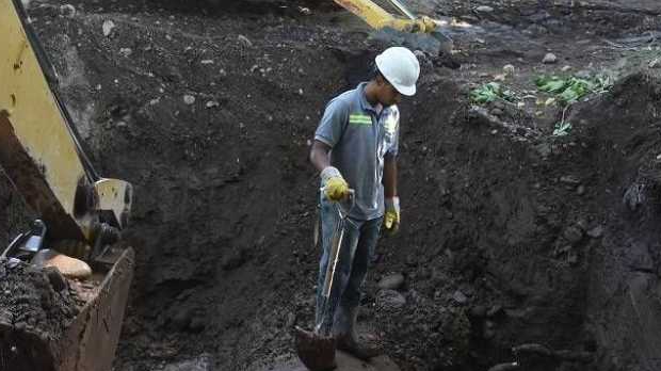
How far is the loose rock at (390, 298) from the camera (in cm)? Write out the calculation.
Edges: (375, 296), (406, 300)
Real span ≈ 20.3 cm
Apparent span = √((406 − 375)² + (300 − 296)²) = 31 px
Focal length ≈ 1070 px
Depth = focal length × real span ÷ apparent span = 1070 × 20.3 ÷ 31 = 700.7 cm
